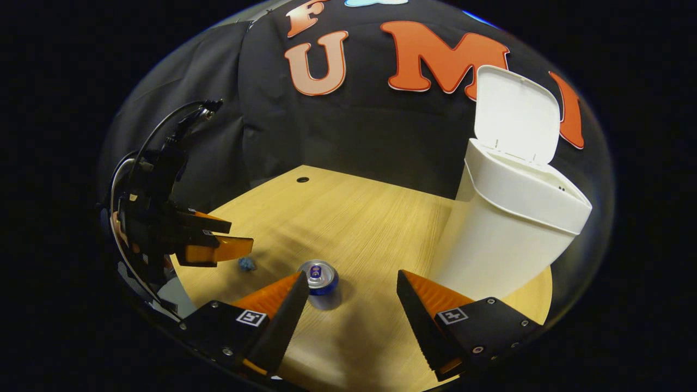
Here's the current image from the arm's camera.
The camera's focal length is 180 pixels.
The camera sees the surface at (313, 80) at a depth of 0.495 meters.
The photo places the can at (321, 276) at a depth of 0.208 meters.
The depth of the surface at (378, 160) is 0.608 meters.
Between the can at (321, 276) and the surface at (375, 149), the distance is 0.507 meters.
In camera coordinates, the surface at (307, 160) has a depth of 0.808 meters.
